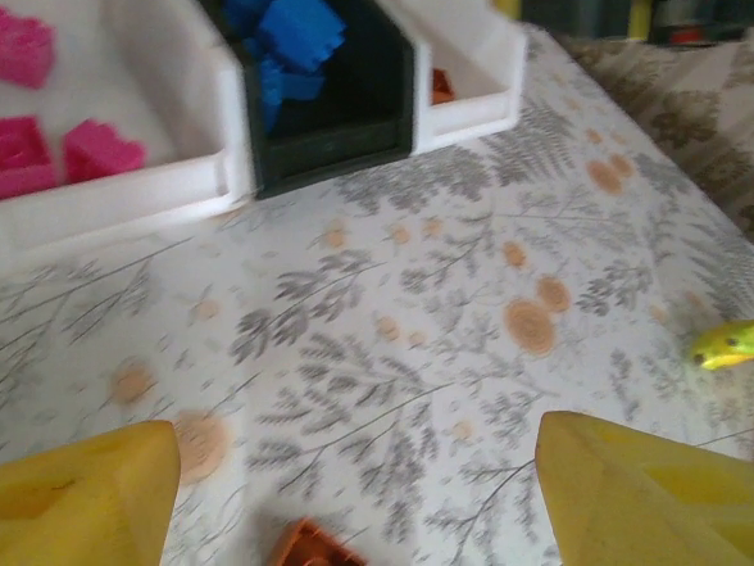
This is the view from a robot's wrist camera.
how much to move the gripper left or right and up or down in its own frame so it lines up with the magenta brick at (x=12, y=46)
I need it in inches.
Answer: left 6.9 inches, then up 2.3 inches
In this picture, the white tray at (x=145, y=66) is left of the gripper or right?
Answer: left
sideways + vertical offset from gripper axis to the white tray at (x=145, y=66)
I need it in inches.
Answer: left 4.5 inches, then up 1.9 inches
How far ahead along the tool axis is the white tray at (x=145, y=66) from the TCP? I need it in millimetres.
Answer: ~224 millimetres
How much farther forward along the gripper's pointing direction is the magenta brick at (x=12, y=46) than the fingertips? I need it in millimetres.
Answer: ~204 millimetres
